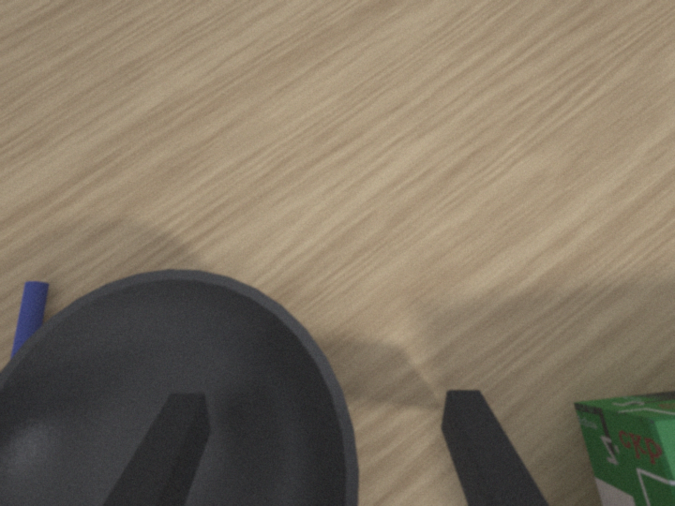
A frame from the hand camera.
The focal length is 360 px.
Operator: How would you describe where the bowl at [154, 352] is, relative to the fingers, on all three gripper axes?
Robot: Left 0.056 metres; up 0.004 metres; forward 0.022 metres
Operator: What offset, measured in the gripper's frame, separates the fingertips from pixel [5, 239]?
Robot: Left 0.125 metres; up 0.029 metres; forward 0.060 metres
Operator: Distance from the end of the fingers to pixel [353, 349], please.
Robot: 0.023 metres
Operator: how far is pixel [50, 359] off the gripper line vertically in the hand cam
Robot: Up 0.010 metres
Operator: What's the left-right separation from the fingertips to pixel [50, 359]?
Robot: Left 0.080 metres
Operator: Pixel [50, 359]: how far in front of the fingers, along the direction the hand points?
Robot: 0.012 metres
